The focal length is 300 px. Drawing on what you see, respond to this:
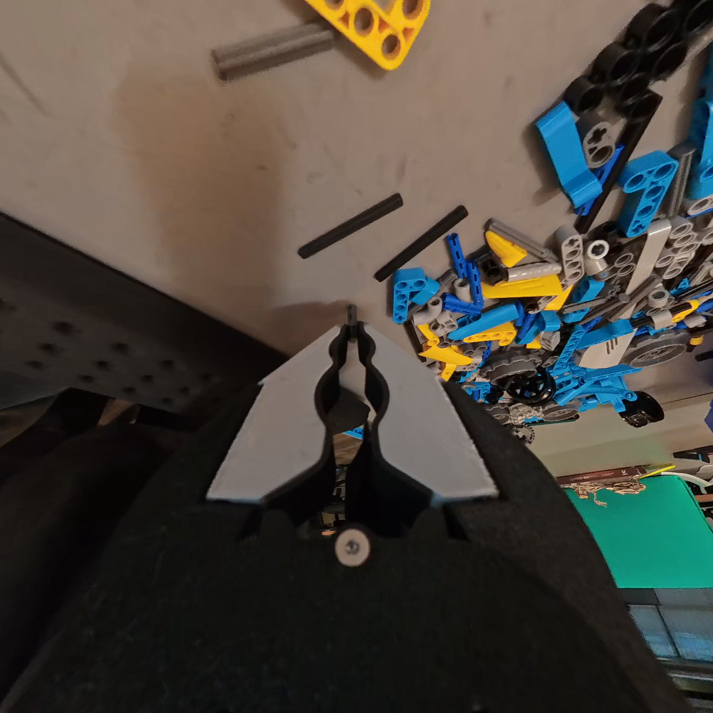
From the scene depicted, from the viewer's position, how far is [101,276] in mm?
126

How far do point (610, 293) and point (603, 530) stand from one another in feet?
3.516

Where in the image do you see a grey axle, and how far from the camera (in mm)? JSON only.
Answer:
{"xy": [270, 50], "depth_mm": 75}

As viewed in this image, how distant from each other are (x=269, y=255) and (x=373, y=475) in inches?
4.03

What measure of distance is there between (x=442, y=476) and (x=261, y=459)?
0.042 metres

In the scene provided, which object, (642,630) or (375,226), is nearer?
(375,226)

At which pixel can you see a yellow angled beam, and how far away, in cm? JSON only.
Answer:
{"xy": [374, 27], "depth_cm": 7.1}

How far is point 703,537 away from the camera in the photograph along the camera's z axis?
77.8cm

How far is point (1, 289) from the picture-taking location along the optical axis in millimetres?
113

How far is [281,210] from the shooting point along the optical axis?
0.115 metres

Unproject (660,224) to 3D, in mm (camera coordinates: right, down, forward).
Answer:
(128, -56, 126)

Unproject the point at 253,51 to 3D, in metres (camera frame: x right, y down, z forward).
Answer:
(-0.026, -0.077, 0.075)

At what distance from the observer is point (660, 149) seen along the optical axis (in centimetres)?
10.5

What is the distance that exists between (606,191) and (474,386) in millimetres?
155

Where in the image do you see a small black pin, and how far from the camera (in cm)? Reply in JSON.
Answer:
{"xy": [351, 314], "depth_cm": 15.7}

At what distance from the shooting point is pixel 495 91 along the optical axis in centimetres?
8.8

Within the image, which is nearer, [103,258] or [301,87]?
[301,87]

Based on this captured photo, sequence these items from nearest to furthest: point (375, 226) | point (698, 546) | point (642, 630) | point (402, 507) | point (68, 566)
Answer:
point (402, 507), point (375, 226), point (68, 566), point (698, 546), point (642, 630)

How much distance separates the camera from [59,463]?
0.761 feet

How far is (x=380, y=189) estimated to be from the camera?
111mm
